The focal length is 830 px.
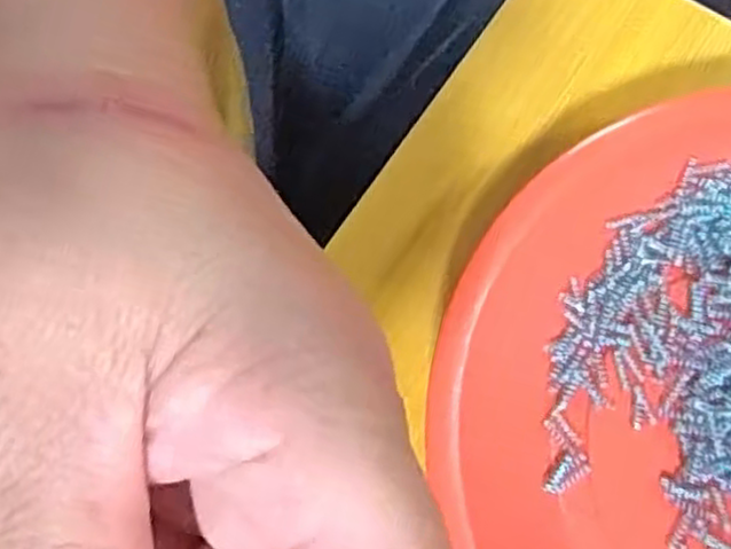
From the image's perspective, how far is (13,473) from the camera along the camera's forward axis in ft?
0.331

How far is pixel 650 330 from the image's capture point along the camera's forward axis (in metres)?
0.244

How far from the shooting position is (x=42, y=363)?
10.2 cm

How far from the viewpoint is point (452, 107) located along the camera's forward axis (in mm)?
267

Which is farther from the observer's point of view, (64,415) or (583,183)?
(583,183)

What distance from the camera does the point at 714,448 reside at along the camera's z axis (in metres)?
0.235

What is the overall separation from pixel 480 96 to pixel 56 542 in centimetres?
20.4

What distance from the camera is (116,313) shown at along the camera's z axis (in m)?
0.103

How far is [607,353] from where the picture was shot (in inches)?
9.61

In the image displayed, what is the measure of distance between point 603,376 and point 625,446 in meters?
0.020

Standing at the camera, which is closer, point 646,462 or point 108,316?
point 108,316

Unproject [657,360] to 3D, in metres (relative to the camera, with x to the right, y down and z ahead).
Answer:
(0.083, 0.024, 0.243)

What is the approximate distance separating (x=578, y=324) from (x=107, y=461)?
6.65 inches

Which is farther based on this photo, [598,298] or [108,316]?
[598,298]

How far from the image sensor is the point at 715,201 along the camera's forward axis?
0.243 meters

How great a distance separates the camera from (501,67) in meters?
0.268

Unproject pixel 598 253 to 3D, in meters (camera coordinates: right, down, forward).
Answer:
(0.068, -0.006, 0.244)

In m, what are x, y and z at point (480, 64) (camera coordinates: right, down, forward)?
(0.038, -0.069, 0.269)

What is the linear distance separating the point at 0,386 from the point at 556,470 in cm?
17.3

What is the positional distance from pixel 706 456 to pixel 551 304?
58mm
